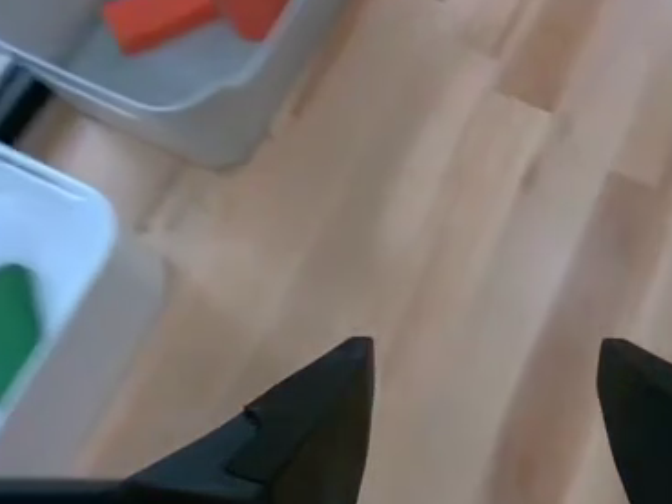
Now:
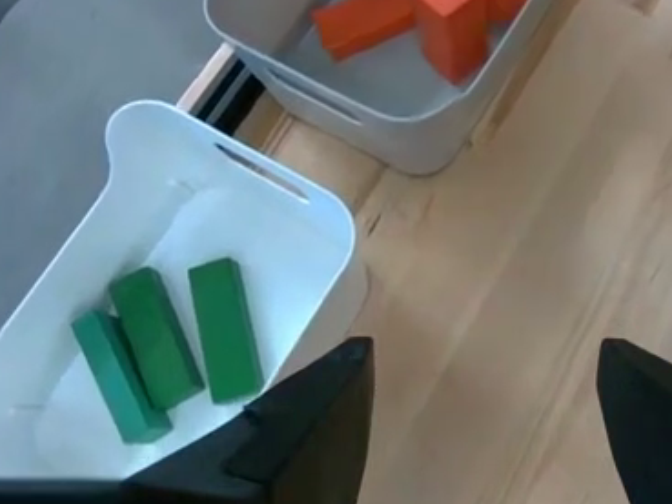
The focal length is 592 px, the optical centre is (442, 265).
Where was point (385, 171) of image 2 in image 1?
[184, 167]
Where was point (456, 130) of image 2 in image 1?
[242, 119]
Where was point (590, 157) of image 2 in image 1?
[390, 141]
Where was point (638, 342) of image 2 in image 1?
[438, 316]
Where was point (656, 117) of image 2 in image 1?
[452, 99]
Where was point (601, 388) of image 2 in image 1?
on the gripper
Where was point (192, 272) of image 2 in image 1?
out of view
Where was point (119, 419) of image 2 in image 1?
out of view
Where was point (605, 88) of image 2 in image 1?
[403, 73]
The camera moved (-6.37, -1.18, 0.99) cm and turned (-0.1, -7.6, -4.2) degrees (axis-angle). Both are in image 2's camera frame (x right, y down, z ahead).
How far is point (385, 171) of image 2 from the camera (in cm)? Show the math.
Same point in image 1: (184, 167)
Lens distortion: small
With the camera's turn undone = (184, 167) rotated by (0.1, 7.6, 4.2) degrees = (280, 155)
Disparity in x = 280 − 385 = -105 px
Pixels from centre = 280 − 442 = -162 px
Depth = (focal length × move right − pixels from centre × move ahead) / disparity = (592 × (-6.37) − (-162) × 0.99) / (-105) = (-3771.04 − (-160.38)) / (-105) = -3610.66 / (-105) = 34.4 cm
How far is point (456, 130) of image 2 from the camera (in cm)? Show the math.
Same point in image 1: (242, 119)
Lens distortion: small
With the camera's turn undone = (242, 119) rotated by (0.1, 7.6, 4.2) degrees = (337, 112)
Disparity in x = 337 − 456 = -119 px
Pixels from centre = 337 − 442 = -105 px
Depth = (focal length × move right − pixels from centre × move ahead) / disparity = (592 × (-6.37) − (-105) × 0.99) / (-119) = (-3771.04 − (-103.95)) / (-119) = -3667.09 / (-119) = 30.8 cm
